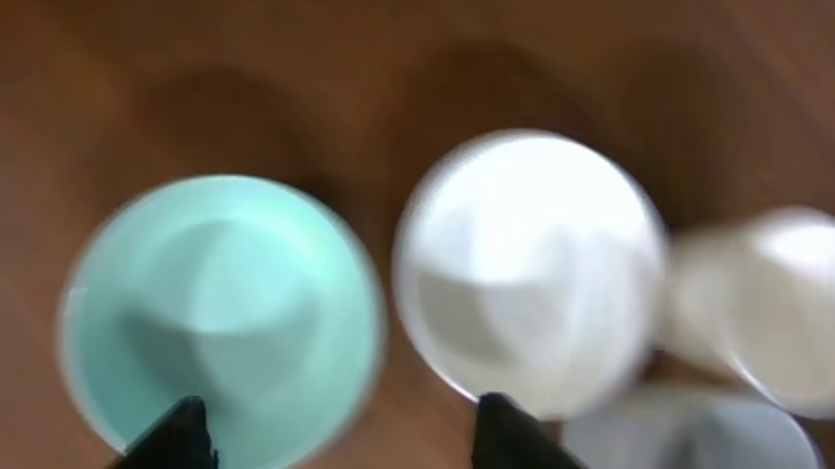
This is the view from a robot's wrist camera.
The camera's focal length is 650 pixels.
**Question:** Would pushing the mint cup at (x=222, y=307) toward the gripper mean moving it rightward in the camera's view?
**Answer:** Yes.

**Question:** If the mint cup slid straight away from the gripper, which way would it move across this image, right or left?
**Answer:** Left.

